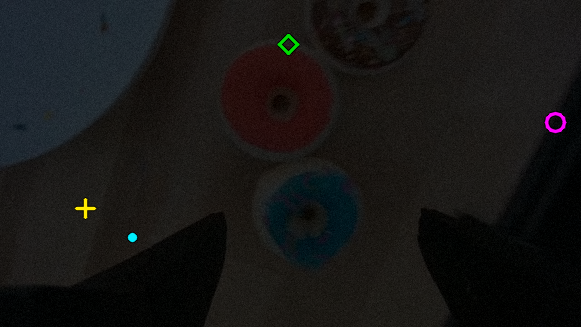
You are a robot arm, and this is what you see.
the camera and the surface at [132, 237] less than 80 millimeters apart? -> no
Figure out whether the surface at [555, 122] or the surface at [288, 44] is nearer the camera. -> the surface at [288, 44]
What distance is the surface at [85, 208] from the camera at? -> approx. 142 millimeters
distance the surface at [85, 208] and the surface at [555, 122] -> approx. 228 millimeters
